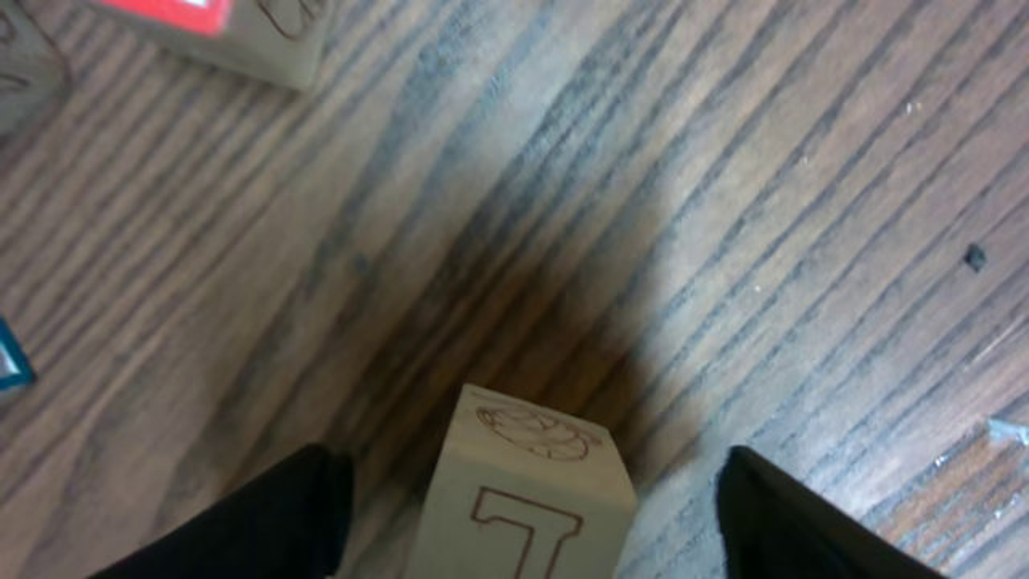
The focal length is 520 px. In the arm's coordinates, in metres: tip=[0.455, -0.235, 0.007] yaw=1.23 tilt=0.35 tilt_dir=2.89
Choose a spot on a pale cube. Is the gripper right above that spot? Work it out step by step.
Pale cube: at (523, 468)
Spot straight below the gripper: (511, 475)
Offset right in the image ≈ 0.002 m
Offset up in the image ≈ 0.009 m
Image right, in the arm's axes = (cos(yaw), sin(yaw)) = (cos(1.23), sin(1.23)) = (0.334, 0.942)
Image up, in the arm's axes = (-sin(yaw), cos(yaw)) = (-0.942, 0.334)
Move = offset right * image right + offset up * image up = 0.002 * (0.334, 0.942) + 0.009 * (-0.942, 0.334) = (-0.008, 0.005) m
Goal = tip + move = (0.455, -0.235) + (-0.008, 0.005) = (0.447, -0.230) m
Distance to move = sqrt((-0.008)^2 + 0.005^2) = 0.009 m
Lined up (within 0.02 m)? 0.009 < 0.02, so yes
